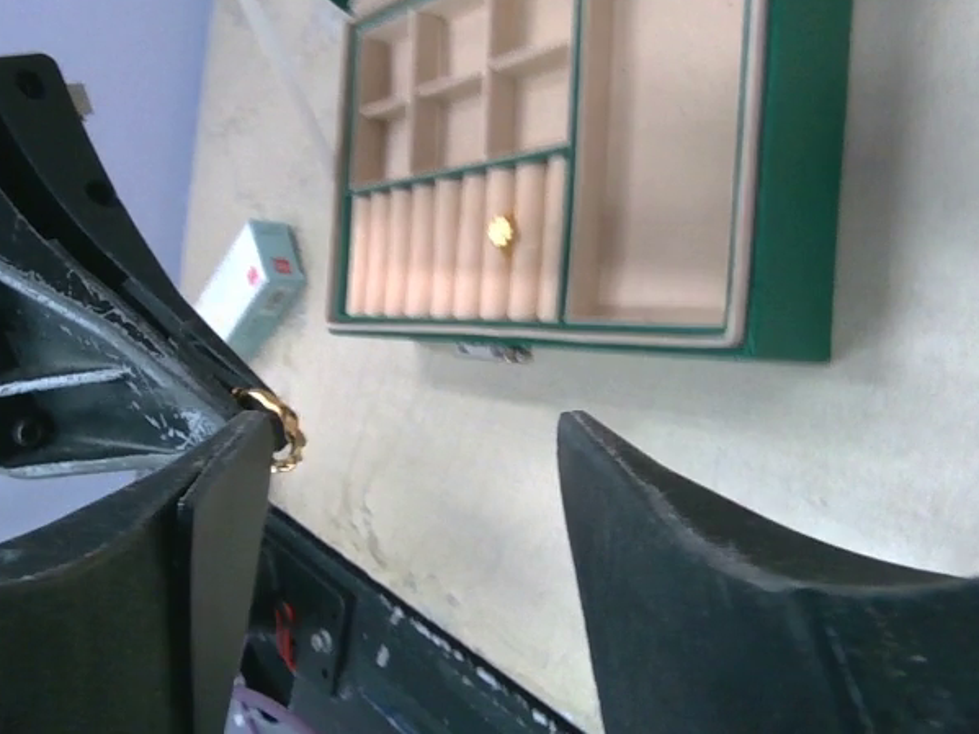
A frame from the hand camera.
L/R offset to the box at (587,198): 6.3cm to the right.
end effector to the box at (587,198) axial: 12.6cm.
